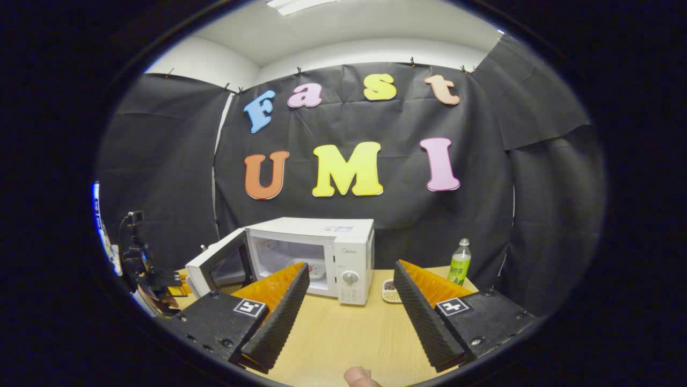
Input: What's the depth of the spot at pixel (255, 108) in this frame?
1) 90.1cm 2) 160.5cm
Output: 1) 90.1cm
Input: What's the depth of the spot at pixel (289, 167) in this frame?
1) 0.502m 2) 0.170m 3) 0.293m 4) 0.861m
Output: 4) 0.861m
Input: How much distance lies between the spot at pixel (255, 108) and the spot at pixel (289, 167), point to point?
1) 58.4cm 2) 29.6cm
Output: 1) 58.4cm
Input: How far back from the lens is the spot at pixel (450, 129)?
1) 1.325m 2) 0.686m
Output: 2) 0.686m
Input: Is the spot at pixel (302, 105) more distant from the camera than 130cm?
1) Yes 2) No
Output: 2) No
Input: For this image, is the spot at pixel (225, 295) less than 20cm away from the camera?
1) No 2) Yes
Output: 2) Yes
